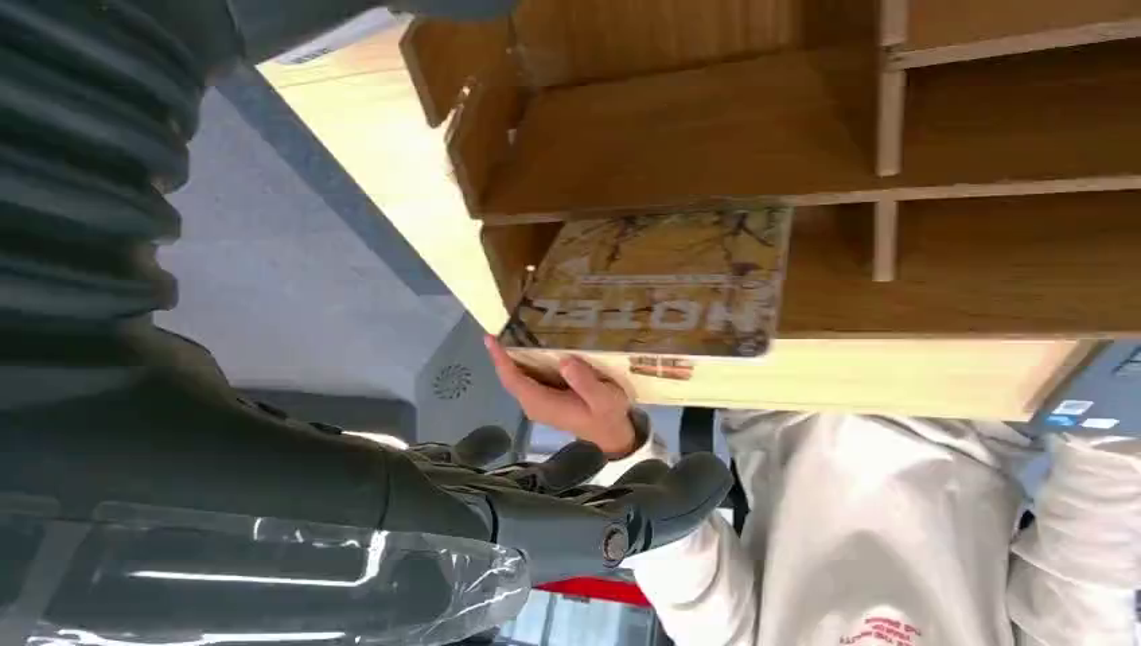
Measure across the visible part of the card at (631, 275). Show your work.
Actual size ≈ 5.4 cm
Edges: (534, 271), (780, 282)
Apparent size = √((780 − 534)² + (282 − 271)²) = 246 px
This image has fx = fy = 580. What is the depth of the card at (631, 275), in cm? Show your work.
Depth = focal length × actual size ÷ apparent size = 580 × 5.4 ÷ 246 = 12.7 cm
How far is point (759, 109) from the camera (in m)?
0.14
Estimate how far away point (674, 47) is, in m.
0.16
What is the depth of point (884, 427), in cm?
77.1
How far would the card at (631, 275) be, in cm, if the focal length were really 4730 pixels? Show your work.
Depth = focal length × actual size ÷ apparent size = 4730 × 5.4 ÷ 246 = 103.8 cm
